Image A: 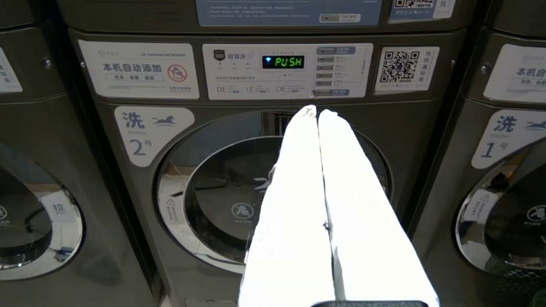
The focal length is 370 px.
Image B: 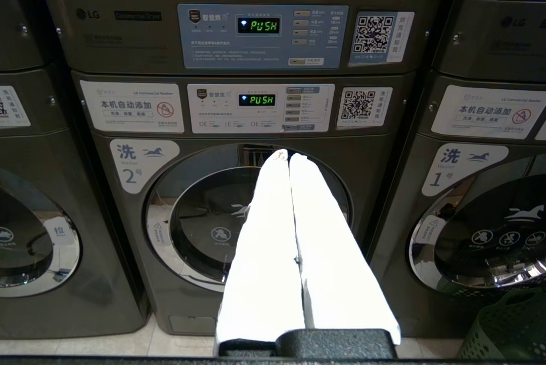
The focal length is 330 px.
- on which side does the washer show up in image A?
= left
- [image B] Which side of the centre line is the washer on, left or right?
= left
